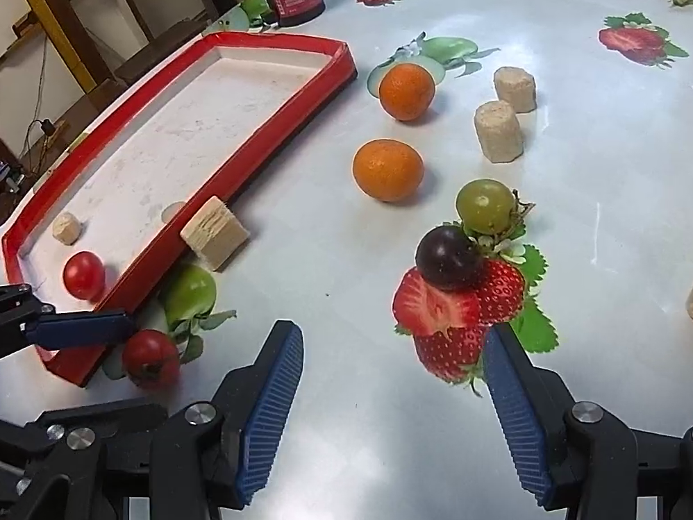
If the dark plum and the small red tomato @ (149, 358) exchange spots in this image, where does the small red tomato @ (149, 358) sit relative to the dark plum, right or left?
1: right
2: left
1: right
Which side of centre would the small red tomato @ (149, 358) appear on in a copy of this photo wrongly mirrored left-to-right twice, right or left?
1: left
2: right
1: left
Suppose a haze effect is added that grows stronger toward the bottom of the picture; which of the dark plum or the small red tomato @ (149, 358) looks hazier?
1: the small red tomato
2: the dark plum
1: the small red tomato
